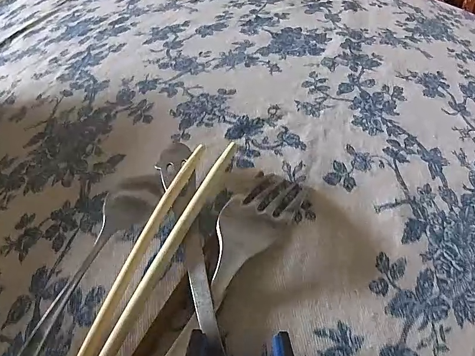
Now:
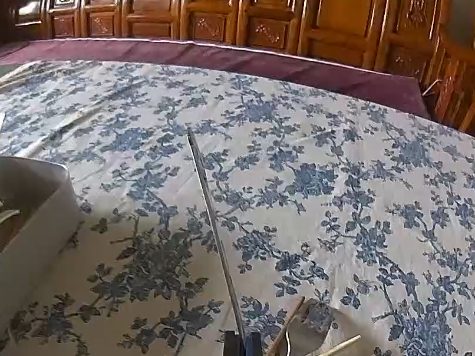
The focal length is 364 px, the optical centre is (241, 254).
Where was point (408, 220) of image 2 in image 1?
[429, 89]
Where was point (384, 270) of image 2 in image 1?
[395, 142]
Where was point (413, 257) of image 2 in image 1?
[438, 130]
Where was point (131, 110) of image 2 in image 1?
[90, 5]
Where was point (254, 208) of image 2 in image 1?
[210, 72]
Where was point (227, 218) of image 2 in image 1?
[169, 84]
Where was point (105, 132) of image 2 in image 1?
[56, 28]
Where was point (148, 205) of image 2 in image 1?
[76, 85]
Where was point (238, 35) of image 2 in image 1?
out of view
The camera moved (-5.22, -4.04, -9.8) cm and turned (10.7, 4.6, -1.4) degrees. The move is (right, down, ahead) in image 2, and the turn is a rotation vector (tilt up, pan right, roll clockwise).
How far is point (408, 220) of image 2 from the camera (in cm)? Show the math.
Match in image 1: (429, 89)
Lens distortion: too large to triangulate
Depth ~ 35.5 cm
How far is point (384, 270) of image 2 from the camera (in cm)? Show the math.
Match in image 1: (395, 142)
Lens distortion: too large to triangulate
Depth ~ 30.5 cm
